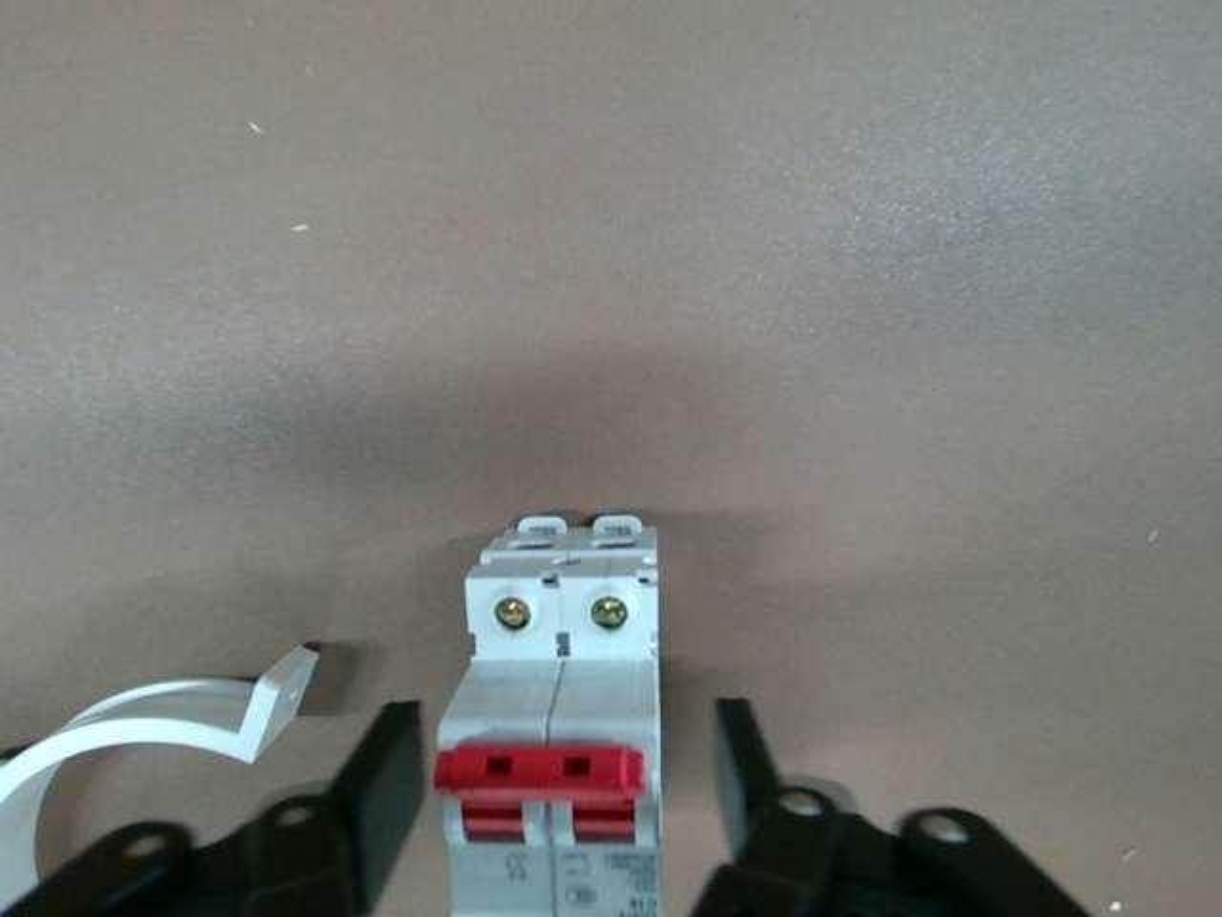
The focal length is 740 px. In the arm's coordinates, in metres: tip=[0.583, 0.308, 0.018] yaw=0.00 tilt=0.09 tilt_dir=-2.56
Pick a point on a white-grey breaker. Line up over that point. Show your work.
White-grey breaker: at (560, 652)
Spot straight below the gripper: (566, 730)
Error right in the image ≈ 0.002 m
Error up in the image ≈ 0.029 m
Image right, in the arm's axes = (cos(yaw), sin(yaw)) = (cos(0.00), sin(0.00)) = (1.000, 0.000)
Image up, in the arm's axes = (-sin(yaw), cos(yaw)) = (0.000, 1.000)
Move = error right × image right + error up × image up = 0.002 × (1.000, 0.000) + 0.029 × (0.000, 1.000) = (0.002, 0.029) m
Target = tip + move = (0.583, 0.308) + (0.002, 0.029) = (0.585, 0.337) m
Distance to move = √(0.002² + 0.029²) = 0.029 m
Lined up before the move (within 0.02 m)? 0.029 ≥ 0.02, so no
